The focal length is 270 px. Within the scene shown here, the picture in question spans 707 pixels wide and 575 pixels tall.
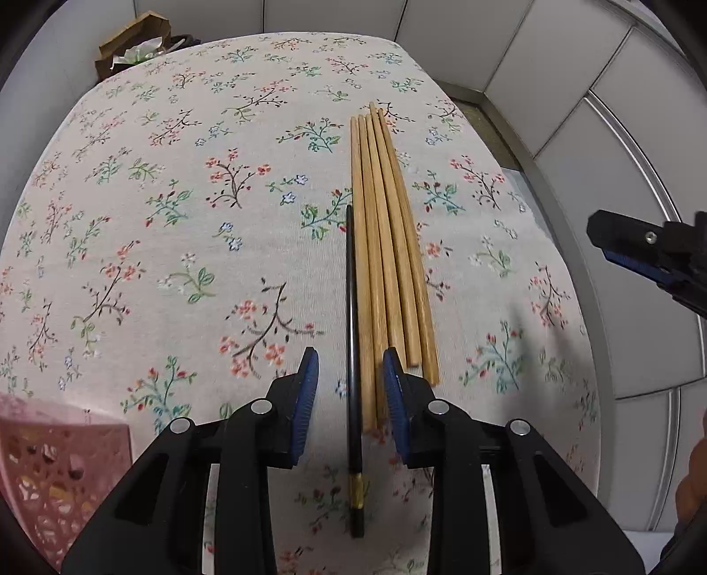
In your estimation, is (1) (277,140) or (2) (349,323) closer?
(2) (349,323)

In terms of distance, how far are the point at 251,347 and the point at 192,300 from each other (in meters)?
0.045

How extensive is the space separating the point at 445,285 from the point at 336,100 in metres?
0.204

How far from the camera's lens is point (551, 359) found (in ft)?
0.511

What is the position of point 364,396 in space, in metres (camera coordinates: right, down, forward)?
(0.006, 0.054, 0.130)

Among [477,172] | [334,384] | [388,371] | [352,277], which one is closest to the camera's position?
[388,371]

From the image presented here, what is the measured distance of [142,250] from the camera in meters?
0.140

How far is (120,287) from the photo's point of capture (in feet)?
0.424

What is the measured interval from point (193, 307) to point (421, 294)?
131mm

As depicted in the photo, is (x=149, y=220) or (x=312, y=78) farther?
(x=312, y=78)

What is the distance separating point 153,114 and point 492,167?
13.95 inches

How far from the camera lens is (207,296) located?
0.458 feet

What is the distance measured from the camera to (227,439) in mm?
60

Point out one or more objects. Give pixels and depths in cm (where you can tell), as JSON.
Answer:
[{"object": "single black chopstick", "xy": [352, 354], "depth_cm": 14.1}, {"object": "pink perforated basket", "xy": [53, 477]}, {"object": "cardboard box", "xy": [132, 44]}]

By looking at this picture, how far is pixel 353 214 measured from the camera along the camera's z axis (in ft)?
0.565

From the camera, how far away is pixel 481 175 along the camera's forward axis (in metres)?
0.211

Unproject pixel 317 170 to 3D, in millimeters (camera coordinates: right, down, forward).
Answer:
(-26, -86, 183)

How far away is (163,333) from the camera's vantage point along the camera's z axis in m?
0.127
